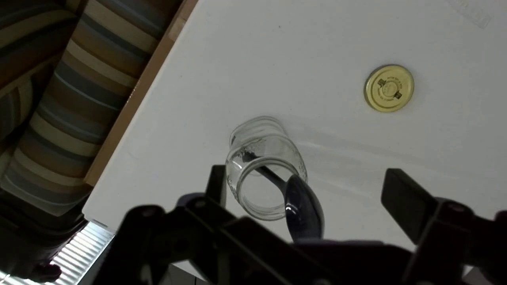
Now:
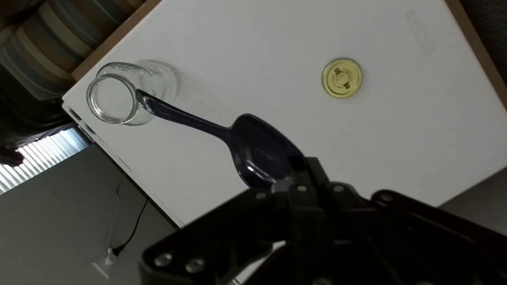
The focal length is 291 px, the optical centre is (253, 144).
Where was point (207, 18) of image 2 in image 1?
[213, 73]
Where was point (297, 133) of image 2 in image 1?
[354, 166]
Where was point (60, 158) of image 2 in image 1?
[96, 250]
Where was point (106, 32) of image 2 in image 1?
[106, 123]
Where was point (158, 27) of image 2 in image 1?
[162, 101]
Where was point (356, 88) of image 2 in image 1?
[409, 95]
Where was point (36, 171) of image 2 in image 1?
[77, 275]
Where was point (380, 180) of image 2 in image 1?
[469, 188]
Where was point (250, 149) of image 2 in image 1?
moved
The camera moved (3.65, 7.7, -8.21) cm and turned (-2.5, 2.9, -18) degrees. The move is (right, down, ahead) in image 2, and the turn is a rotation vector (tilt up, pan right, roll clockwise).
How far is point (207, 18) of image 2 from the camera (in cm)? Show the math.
Match in image 1: (213, 73)
Lens distortion: small
Corrected for the turn = (213, 73) rotated by (2.5, -2.9, 18) degrees = (224, 48)
Shift in y = 48 - 18 = 30 px
Pixels from centre = 48 - 144 = -96 px
Depth = (focal length * move down - pixels from centre * move ahead) / shift = (291 * 7.7 - (-96) * (-8.21)) / 30 = (2240.7 - 788.16) / 30 = 1452.54 / 30 = 48.4 cm
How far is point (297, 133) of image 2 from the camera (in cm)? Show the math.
Match in image 1: (354, 166)
Lens distortion: small
Corrected for the turn = (354, 166) rotated by (2.5, -2.9, 18) degrees = (328, 180)
Shift in y = 180 - 133 = 47 px
Pixels from centre = 180 - 144 = 36 px
Depth = (focal length * move down - pixels from centre * move ahead) / shift = (291 * 7.7 - 36 * (-8.21)) / 47 = (2240.7 - (-295.56)) / 47 = 2536.26 / 47 = 54.0 cm
